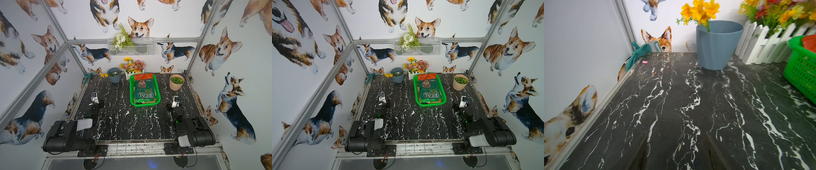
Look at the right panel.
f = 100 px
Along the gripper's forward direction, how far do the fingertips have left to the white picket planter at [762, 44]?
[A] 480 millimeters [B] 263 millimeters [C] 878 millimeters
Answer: B
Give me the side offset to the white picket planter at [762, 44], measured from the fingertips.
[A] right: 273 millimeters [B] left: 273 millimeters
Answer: A
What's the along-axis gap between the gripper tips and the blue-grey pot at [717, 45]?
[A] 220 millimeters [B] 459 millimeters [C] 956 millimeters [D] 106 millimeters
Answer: A
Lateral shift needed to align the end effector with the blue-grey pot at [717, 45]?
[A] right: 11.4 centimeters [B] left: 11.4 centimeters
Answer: A
